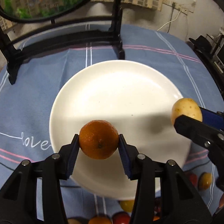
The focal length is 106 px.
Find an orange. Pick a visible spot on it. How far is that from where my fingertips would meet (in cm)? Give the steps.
Where the fingertips would meet: at (97, 137), depth ≈ 13.1 cm
Orange: at (99, 139), depth ≈ 9.8 cm
Ahead = object depth − fingertip depth = 9.8 − 13.1 = -3.3 cm
Right of the fingertips ≈ 0.1 cm
Down from the fingertips ≈ -0.6 cm
Distance = √(ahead² + right² + down²) = √((-3.3)² + 0.1² + (-0.6)²) = 3.4 cm
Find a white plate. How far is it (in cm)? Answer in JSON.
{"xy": [115, 89], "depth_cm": 20.5}
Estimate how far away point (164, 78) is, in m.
0.187
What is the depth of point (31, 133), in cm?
16.8
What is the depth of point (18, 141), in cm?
16.3
